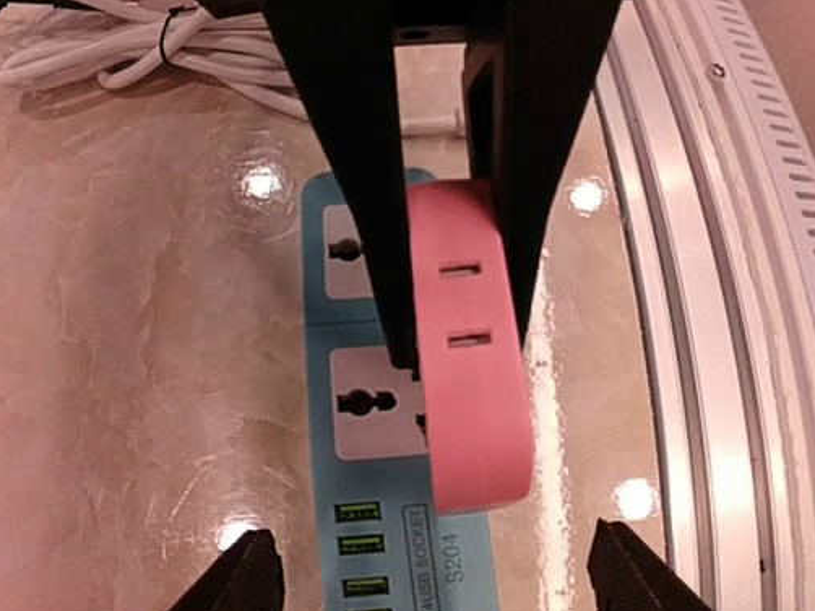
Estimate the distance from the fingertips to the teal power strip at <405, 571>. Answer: 5.9 centimetres
